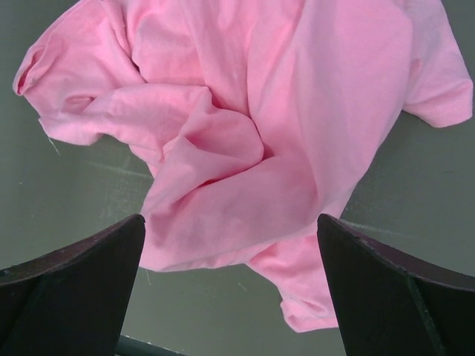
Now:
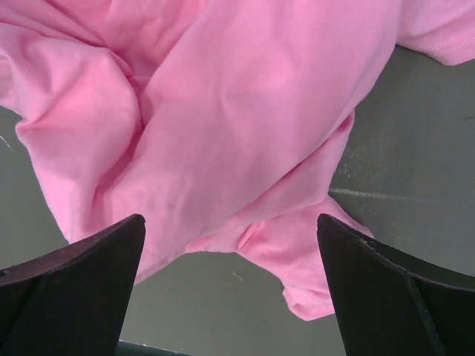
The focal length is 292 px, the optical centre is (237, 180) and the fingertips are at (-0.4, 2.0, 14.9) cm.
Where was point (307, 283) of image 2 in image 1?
[304, 296]
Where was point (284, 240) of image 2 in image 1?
[290, 257]
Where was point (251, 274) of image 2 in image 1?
[255, 286]
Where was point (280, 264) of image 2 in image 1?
[283, 276]
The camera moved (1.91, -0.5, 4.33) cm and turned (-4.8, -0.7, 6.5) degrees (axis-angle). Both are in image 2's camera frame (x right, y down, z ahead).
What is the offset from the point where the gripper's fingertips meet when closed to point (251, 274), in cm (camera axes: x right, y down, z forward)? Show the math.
In image 1: (255, 286)
Lens distortion: small
With the camera's turn undone = (255, 286) rotated by (4.8, 0.7, -6.5) degrees = (268, 256)
Shift in y = 256 - 274 = -18 px
Pixels from centre = 256 - 180 = 76 px
Depth = (focal length × move down - pixels from centre × move ahead) / shift = (292 × (-0.5) - 76 × 4.33) / (-18) = (-146 - 329.08) / (-18) = -475.08 / (-18) = 26.4 cm
Right of the camera = (x - centre x) × depth / focal length = (251 - 237) × 26.4 / 292 = 1.3 cm
Down from the camera = (y - centre y) × depth / focal length = (274 - 180) × 26.4 / 292 = 8.5 cm
From the fingertips = (right, down, depth) - fingertips = (1.3, 8.5, 26.4) - (-0.4, 2.0, 14.9) = (1.7, 6.5, 11.5) cm
If I closed now, would that point be between the fingertips? no
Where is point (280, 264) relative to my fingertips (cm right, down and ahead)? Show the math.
In image 1: (283, 276)
Lens distortion: small
With the camera's turn undone = (283, 276) rotated by (4.8, 0.7, -6.5) degrees = (295, 244)
Shift in y = 244 - 264 = -20 px
Pixels from centre = 244 - 180 = 64 px
Depth = (focal length × move down - pixels from centre × move ahead) / shift = (292 × (-0.5) - 64 × 4.33) / (-20) = (-146 - 277.12) / (-20) = -423.12 / (-20) = 21.2 cm
Right of the camera = (x - centre x) × depth / focal length = (280 - 237) × 21.2 / 292 = 3.1 cm
Down from the camera = (y - centre y) × depth / focal length = (264 - 180) × 21.2 / 292 = 6.1 cm
From the fingertips = (right, down, depth) - fingertips = (3.1, 6.1, 21.2) - (-0.4, 2.0, 14.9) = (3.5, 4.1, 6.3) cm
If I closed now, would that point be between the fingertips? no
